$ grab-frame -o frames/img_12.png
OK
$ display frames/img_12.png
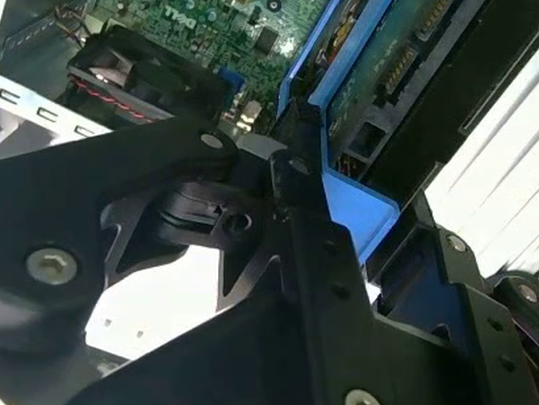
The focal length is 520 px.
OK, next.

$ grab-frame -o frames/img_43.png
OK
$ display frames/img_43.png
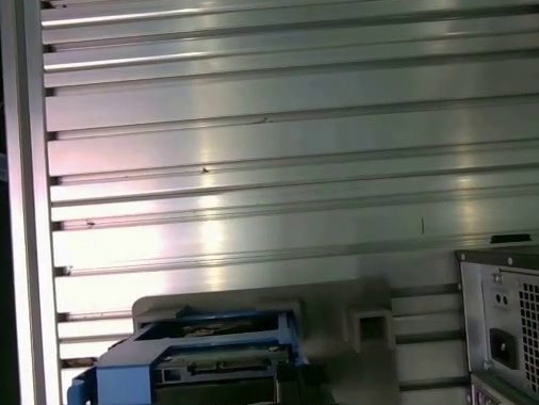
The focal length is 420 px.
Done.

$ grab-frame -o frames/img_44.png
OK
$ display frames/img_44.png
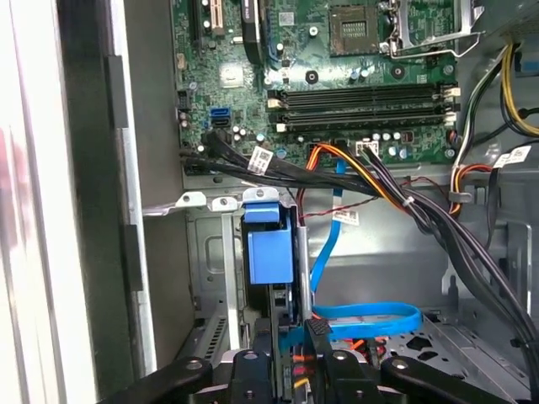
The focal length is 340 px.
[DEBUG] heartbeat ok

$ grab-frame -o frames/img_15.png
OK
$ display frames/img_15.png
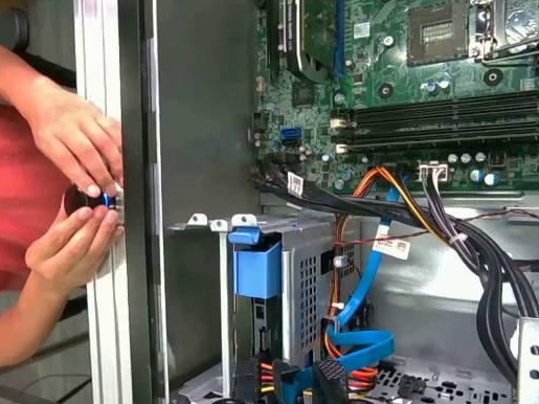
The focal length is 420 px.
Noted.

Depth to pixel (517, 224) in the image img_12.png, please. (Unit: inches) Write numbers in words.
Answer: twenty-one inches
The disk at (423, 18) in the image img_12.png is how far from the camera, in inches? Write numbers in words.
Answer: four inches
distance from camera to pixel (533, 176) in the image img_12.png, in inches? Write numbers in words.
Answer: twenty inches
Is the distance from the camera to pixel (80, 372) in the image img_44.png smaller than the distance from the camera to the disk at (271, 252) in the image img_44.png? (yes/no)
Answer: no
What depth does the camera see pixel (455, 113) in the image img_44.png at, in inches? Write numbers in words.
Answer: eleven inches
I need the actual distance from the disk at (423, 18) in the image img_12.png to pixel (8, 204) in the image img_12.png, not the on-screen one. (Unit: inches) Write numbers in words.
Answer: three inches
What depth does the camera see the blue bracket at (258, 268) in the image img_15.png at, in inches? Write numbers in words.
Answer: nine inches
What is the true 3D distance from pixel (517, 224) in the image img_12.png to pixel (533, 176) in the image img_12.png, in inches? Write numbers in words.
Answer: two inches
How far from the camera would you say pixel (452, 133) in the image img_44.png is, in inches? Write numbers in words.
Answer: eleven inches
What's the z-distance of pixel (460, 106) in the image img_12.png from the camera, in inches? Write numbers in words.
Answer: five inches
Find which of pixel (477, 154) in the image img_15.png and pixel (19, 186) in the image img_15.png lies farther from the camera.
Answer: pixel (19, 186) in the image img_15.png
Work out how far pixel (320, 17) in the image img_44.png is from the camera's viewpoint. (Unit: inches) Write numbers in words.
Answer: eleven inches
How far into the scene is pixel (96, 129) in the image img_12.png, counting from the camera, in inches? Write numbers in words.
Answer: twelve inches
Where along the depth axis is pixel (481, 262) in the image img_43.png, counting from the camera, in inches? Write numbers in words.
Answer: twelve inches
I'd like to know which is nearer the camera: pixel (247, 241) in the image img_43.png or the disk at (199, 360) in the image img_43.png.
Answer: the disk at (199, 360) in the image img_43.png
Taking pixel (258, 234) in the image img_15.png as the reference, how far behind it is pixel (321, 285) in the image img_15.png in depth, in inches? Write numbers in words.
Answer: two inches
